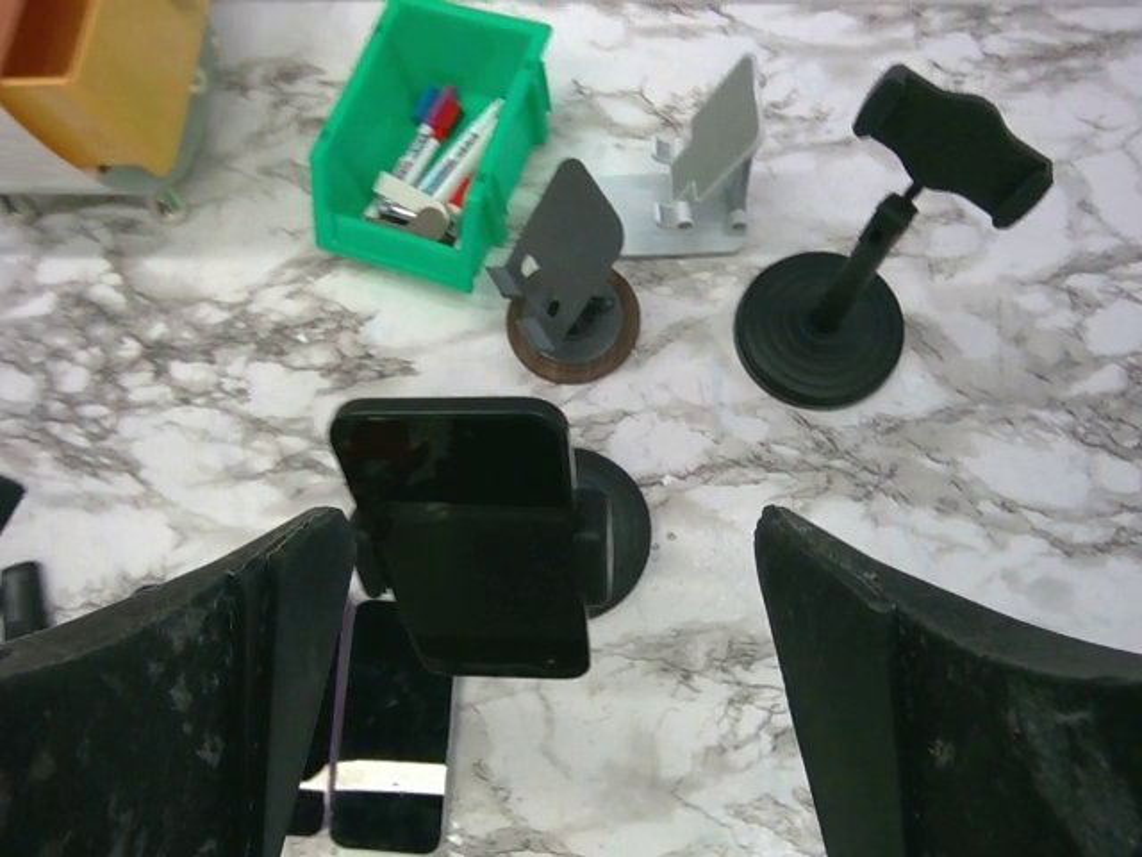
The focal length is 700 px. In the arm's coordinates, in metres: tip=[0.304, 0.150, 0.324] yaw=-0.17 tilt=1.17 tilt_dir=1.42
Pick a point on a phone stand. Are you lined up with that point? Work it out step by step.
Phone stand: at (818, 325)
Going straight down, the gripper lands at: (576, 569)
Error right in the image ~ 0.148 m
Error up in the image ~ 0.177 m
Image right, in the arm's axes = (cos(yaw), sin(yaw)) = (cos(-0.17), sin(-0.17)) = (0.986, -0.169)
Image up, in the arm's axes = (-sin(yaw), cos(yaw)) = (0.169, 0.986)
Move = error right * image right + error up * image up = 0.148 * (0.986, -0.169) + 0.177 * (0.169, 0.986) = (0.176, 0.150) m
New position = tip + move = (0.304, 0.150) + (0.176, 0.150) = (0.480, 0.300) m
Length of the move = sqrt(0.176**2 + 0.150**2) = 0.231 m
Lined up (within 0.02 m)? 0.231 >= 0.02, so no
